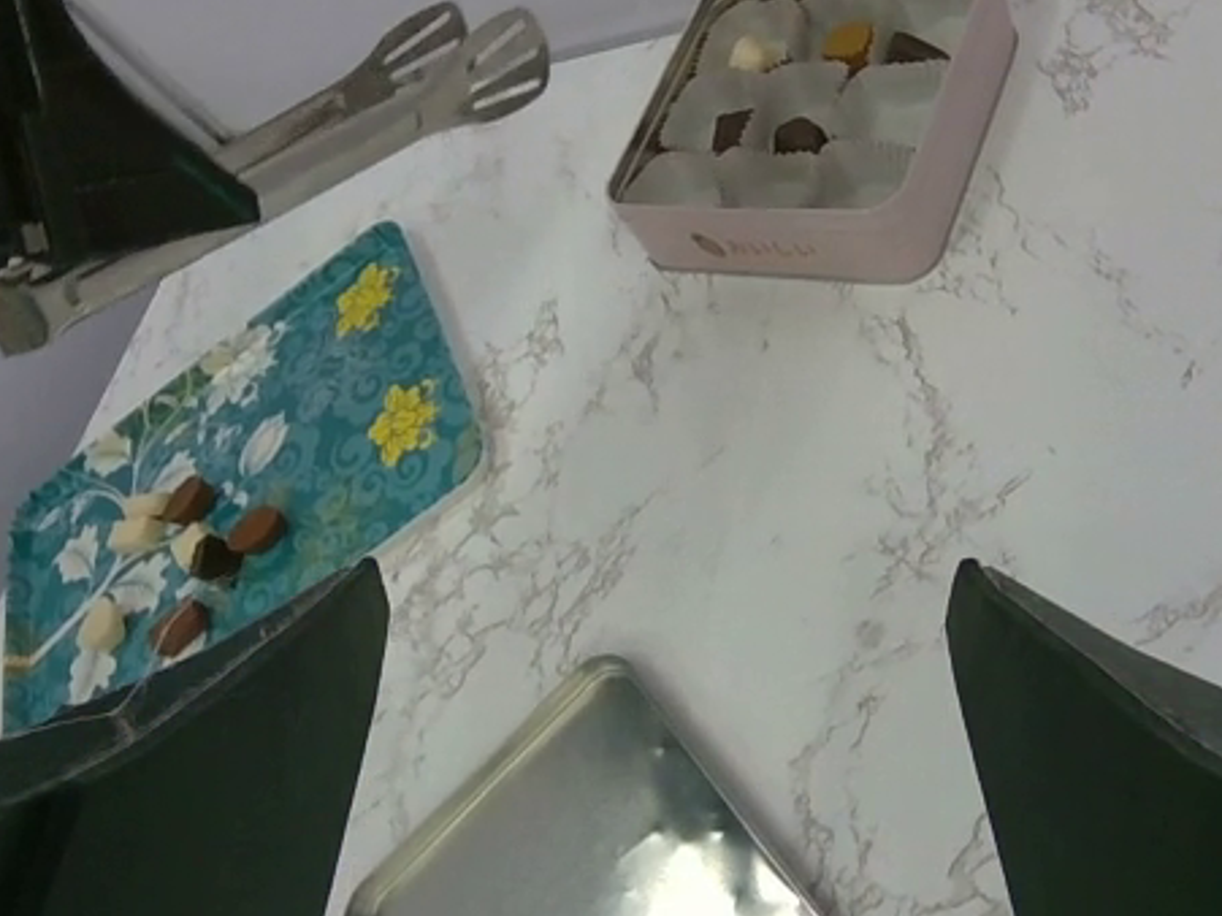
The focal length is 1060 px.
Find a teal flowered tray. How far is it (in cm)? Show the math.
Pixel: (329, 415)
Endpoints: (5, 660), (443, 336)
Apparent size = sqrt((443 - 5)**2 + (660 - 336)**2) = 545 px
Physical size ~ 37.7 cm
Depth = focal length * physical size / apparent size = 1060 * 37.7 / 545 = 73.3 cm
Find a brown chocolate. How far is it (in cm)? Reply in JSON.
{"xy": [261, 527], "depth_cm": 64.6}
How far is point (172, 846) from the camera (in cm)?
8.8
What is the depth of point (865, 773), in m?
0.426
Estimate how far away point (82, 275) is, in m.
0.366
